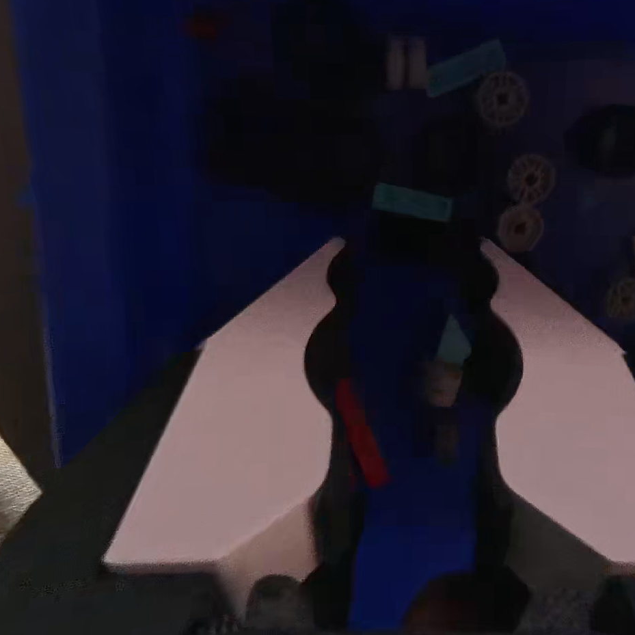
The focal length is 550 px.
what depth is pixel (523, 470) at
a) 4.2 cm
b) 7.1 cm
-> b
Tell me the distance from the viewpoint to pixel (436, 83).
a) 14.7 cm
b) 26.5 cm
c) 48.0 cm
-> a
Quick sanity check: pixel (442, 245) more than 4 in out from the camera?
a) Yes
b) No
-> a
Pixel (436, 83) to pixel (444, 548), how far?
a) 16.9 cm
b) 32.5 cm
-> a
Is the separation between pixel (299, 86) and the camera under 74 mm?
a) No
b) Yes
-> a
